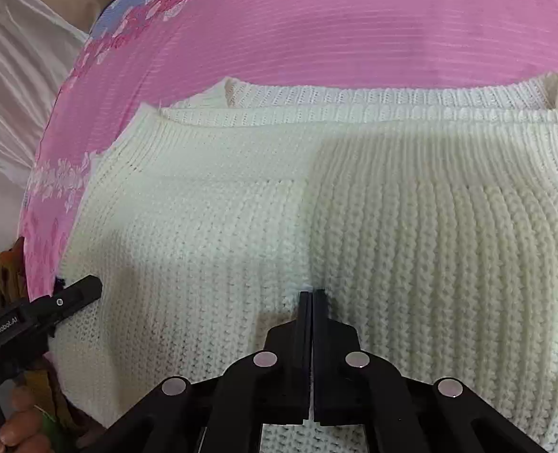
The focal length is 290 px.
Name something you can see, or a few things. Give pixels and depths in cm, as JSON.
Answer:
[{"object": "pink rose bedsheet", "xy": [364, 29], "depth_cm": 14.2}, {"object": "cream knit sweater", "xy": [411, 219], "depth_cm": 10.0}]

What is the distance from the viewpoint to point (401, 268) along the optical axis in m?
0.097

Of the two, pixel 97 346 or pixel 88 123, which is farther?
pixel 88 123

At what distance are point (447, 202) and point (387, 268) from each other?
3.5 centimetres

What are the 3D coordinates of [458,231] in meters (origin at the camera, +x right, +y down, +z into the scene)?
(0.064, 0.002, 0.091)

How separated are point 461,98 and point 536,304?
9.9 centimetres

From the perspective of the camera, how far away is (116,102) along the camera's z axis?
10.60 inches

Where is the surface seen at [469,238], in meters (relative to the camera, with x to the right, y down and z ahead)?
(0.067, 0.004, 0.088)

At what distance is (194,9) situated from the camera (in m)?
0.241

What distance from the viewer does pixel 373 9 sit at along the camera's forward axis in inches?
5.56

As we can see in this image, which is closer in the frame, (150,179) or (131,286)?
(131,286)

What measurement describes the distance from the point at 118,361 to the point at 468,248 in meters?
0.184

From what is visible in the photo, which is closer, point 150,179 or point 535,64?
point 535,64

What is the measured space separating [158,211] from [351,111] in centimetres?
11.7

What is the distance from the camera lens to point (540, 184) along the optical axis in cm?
8.1

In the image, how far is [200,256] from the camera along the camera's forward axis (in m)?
0.133

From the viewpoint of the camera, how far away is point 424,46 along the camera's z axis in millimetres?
122

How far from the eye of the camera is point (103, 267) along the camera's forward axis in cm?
16.2
